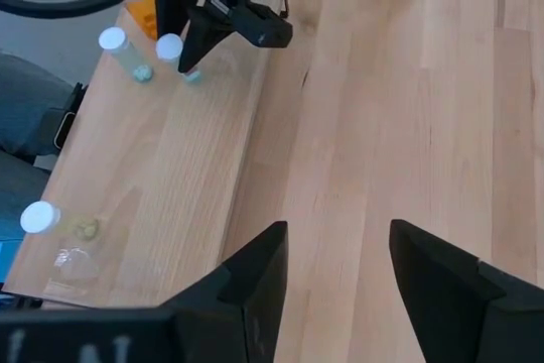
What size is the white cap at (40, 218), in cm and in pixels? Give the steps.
Physical span ≈ 2.6 cm
Edges: (40, 201), (40, 232)
Span in the image = 232 − 201 = 31 px
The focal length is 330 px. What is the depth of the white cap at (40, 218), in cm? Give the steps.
Distance = focal length × physical span / span in the image = 330 × 2.6 / 31 = 27.7 cm
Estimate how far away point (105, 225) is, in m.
0.326
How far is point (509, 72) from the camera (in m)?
0.422
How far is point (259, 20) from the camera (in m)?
0.258
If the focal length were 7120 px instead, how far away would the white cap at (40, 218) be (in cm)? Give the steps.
Distance = focal length × physical span / span in the image = 7120 × 2.6 / 31 = 597.2 cm
